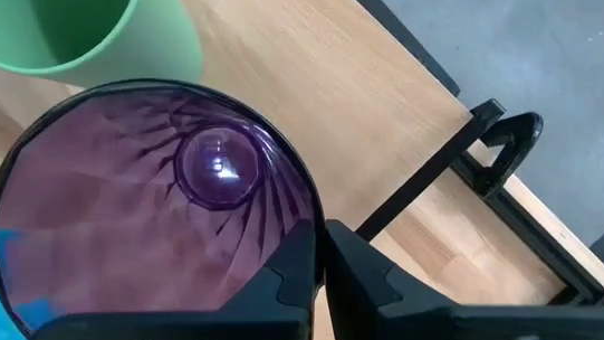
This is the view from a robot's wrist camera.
What is the depth value of the green cup near (57, 17)?
approximately 19.3 cm

Report the point-to-point distance between the point at (539, 216) and the green cup near (57, 17).
approximately 44.1 cm

Roughly how far is the point at (429, 211) from the point at (581, 223) in the actual scene?
approximately 108.2 cm

Estimate the distance from the camera to the point at (287, 122).
approximately 25.8 cm

What depth would a depth sensor at the camera report for the point at (293, 109)?
approximately 25.7 cm

Tell me the distance from the viewpoint to the point at (511, 82).
approximately 119.1 cm

